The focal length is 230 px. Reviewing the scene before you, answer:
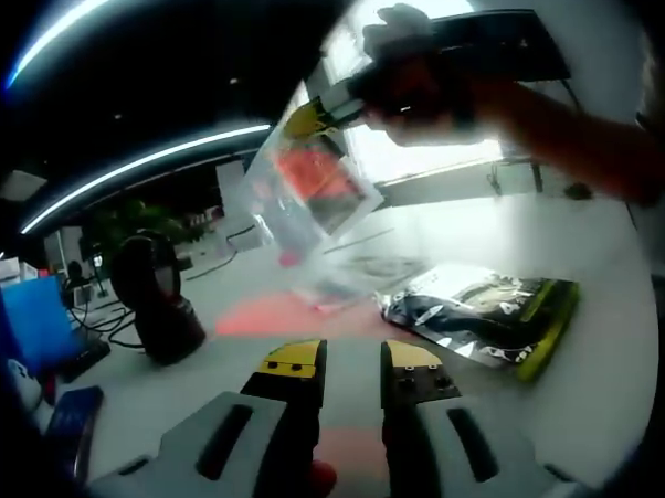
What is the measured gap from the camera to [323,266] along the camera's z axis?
43.4 cm

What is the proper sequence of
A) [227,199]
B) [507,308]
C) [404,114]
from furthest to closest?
1. [227,199]
2. [404,114]
3. [507,308]

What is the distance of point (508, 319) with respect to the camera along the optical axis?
112 millimetres

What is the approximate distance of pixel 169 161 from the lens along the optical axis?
3.317 metres

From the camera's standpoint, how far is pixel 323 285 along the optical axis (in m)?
0.328

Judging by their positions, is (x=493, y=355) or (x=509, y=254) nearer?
(x=493, y=355)

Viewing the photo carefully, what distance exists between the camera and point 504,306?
127 millimetres

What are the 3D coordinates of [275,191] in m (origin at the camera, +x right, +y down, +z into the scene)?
(-0.067, -0.067, 0.262)

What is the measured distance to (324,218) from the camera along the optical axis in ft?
0.777

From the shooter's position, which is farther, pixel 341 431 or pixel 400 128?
pixel 400 128

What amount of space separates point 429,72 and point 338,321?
0.237m

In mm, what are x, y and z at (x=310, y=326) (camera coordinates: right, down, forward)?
(-22, 75, 218)

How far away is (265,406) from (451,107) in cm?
21.8

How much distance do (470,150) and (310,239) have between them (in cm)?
132.7

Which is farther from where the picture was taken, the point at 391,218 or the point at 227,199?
the point at 227,199

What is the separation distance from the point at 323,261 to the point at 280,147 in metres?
0.272

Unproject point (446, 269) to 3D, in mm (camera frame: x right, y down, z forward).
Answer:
(125, 24, 233)

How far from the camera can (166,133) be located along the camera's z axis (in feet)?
8.166

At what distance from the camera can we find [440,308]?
16.0 cm

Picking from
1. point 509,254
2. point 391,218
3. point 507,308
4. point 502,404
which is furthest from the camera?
point 391,218

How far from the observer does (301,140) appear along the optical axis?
0.228m

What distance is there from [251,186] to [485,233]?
1.215ft

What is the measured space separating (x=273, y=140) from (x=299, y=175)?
0.186 ft
